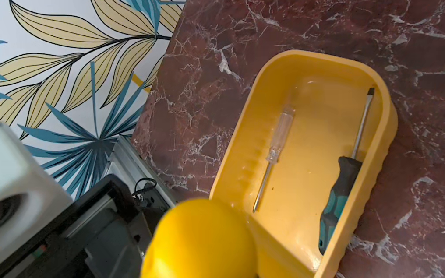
- Which is farther from the spot the photo was taken from, the storage box at (311, 165) or the spot at pixel (117, 32)?
a) the storage box at (311, 165)
b) the spot at pixel (117, 32)
- b) the spot at pixel (117, 32)
- Which is nearer to us in this shot, the spot at pixel (340, 37) or the spot at pixel (72, 13)?
a) the spot at pixel (72, 13)
b) the spot at pixel (340, 37)
- b) the spot at pixel (340, 37)
- What's the z-distance of the spot at pixel (157, 102) from the camera?
a) 45.3 in
b) 26.9 in
c) 15.9 in
d) 76.4 in
- b) 26.9 in
- The spot at pixel (146, 129) is less than 14 in from camera, true?
a) Yes
b) No
- b) No
- What is the depth value of the spot at pixel (65, 58)?
a) 12.6 in
b) 24.5 in
c) 3.3 in
d) 6.4 in
- b) 24.5 in
- Find the distance between the spot at pixel (207, 93) and the camera.
a) 22.2 in
b) 10.6 in
- a) 22.2 in
